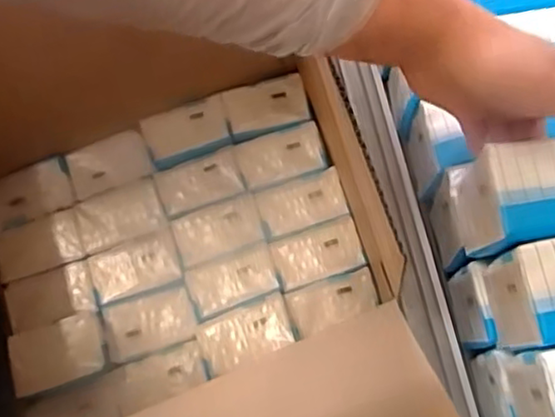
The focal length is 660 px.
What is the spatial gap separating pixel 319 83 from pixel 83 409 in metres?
0.381

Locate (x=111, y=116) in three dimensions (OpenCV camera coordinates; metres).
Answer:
(-0.162, -0.092, 0.657)

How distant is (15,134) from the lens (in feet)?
2.090

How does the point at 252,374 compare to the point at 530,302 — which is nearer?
the point at 530,302

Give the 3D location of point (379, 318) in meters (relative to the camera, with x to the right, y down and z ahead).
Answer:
(0.074, 0.079, 0.476)

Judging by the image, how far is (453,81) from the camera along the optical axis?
349 millimetres

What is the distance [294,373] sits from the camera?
46.9cm

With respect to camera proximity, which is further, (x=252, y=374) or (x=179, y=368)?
(x=179, y=368)

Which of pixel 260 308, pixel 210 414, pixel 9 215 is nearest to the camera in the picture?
pixel 210 414

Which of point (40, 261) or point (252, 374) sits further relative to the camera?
point (40, 261)

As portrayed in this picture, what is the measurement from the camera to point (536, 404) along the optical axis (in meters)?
0.360

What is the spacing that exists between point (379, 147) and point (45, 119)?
0.313 meters

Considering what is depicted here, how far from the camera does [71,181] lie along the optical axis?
27.01 inches

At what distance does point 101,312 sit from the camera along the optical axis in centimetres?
64.7

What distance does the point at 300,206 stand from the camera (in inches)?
25.30

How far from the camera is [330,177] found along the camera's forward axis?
65.5 cm

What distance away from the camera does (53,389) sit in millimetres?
636

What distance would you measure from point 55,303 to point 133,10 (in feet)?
1.336

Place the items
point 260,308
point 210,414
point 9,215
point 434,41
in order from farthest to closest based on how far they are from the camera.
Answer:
1. point 9,215
2. point 260,308
3. point 210,414
4. point 434,41

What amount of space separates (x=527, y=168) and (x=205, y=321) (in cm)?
36.1

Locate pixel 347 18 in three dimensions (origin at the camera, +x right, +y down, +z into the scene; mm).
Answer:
(35, -94, 321)

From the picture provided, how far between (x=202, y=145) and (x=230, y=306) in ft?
0.545

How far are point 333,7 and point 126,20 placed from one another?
105 millimetres
